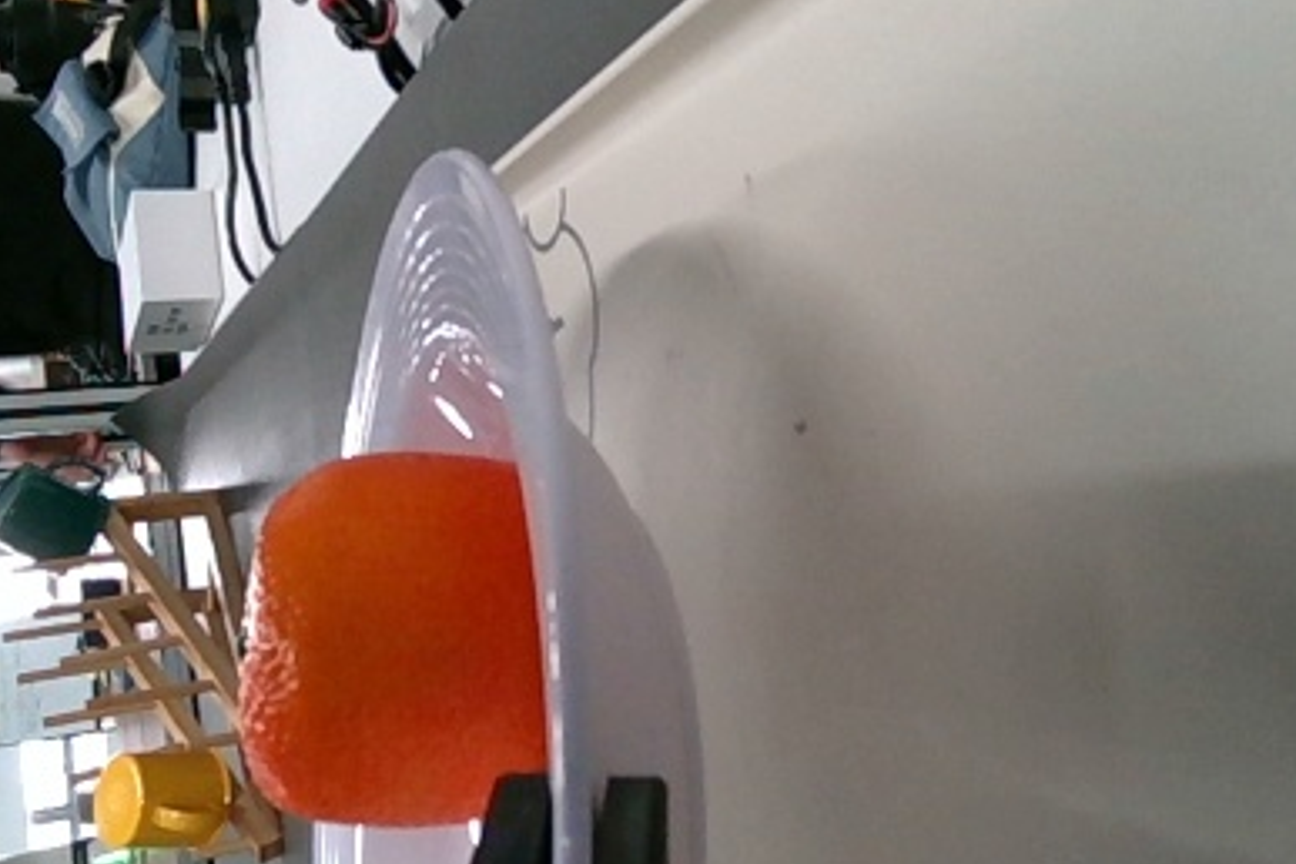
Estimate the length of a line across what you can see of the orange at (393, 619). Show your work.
Actual size ≈ 6.3 cm
Endpoints: (393, 453), (393, 822)
Size in the image = 822 − 453 = 369 px
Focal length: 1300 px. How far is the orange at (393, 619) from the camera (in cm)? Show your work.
Distance from the camera = focal length × actual size / size in the image = 1300 × 6.3 / 369 = 22.2 cm
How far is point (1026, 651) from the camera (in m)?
0.187
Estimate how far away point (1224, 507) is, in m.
0.155
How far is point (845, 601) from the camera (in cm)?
22.7
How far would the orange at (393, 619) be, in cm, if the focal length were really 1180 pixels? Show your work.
Distance from the camera = focal length × actual size / size in the image = 1180 × 6.3 / 369 = 20.1 cm
